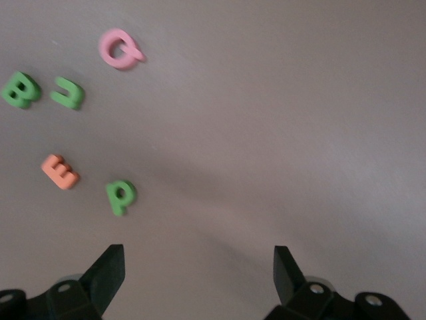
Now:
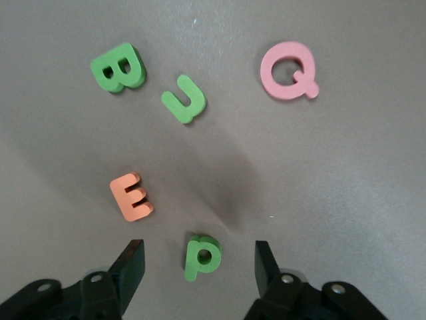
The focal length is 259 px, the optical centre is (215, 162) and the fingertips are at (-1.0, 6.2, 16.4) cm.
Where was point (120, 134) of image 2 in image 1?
[38, 133]
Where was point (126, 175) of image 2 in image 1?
[49, 156]
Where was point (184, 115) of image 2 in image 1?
[70, 103]
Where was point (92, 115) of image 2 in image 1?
[16, 128]
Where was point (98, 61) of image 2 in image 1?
[4, 90]
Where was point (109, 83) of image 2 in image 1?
[17, 101]
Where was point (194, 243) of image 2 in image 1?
[110, 186]
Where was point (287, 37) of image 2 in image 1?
[108, 27]
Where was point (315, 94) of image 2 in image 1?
[141, 55]
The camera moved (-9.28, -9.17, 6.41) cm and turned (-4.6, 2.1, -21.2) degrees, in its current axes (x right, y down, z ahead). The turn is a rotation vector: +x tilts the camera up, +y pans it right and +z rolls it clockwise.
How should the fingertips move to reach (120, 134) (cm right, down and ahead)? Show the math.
Match in image 1: (38, 133)
Lens distortion: small
With the camera's turn undone = (38, 133) rotated by (4.6, -2.1, 21.2) degrees = (47, 44)
Shift in y = 44 − 134 = -90 px
Pixels from centre = 44 − 162 = -118 px
Depth = (focal length × move down − pixels from centre × move ahead) ÷ shift = (259 × (-9.17) − (-118) × 6.41) ÷ (-90) = (-2375.03 − (-756.38)) ÷ (-90) = -1618.65 ÷ (-90) = 18.0 cm
Right of the camera = (x − centre x) × depth ÷ focal length = (120 − 215) × 18.0 ÷ 259 = -6.6 cm
Down from the camera = (y − centre y) × depth ÷ focal length = (134 − 162) × 18.0 ÷ 259 = -1.9 cm
From the fingertips = (right, down, depth) − fingertips = (-6.6, -1.9, 18.0) − (-1.0, 6.2, 16.4) = (-5.6, -8.1, 1.6) cm
Would closing now pinch that exact spot? no
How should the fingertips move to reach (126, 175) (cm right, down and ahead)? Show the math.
Match in image 1: (49, 156)
Lens distortion: small
With the camera's turn undone = (49, 156) rotated by (4.6, -2.1, 21.2) degrees = (51, 71)
Shift in y = 71 − 175 = -104 px
Pixels from centre = 71 − 162 = -91 px
Depth = (focal length × move down − pixels from centre × move ahead) ÷ shift = (259 × (-9.17) − (-91) × 6.41) ÷ (-104) = (-2375.03 − (-583.31)) ÷ (-104) = -1791.72 ÷ (-104) = 17.2 cm
Right of the camera = (x − centre x) × depth ÷ focal length = (126 − 215) × 17.2 ÷ 259 = -5.9 cm
Down from the camera = (y − centre y) × depth ÷ focal length = (175 − 162) × 17.2 ÷ 259 = 0.9 cm
From the fingertips = (right, down, depth) − fingertips = (-5.9, 0.9, 17.2) − (-1.0, 6.2, 16.4) = (-4.9, -5.3, 0.8) cm
Would closing now pinch that exact spot? no
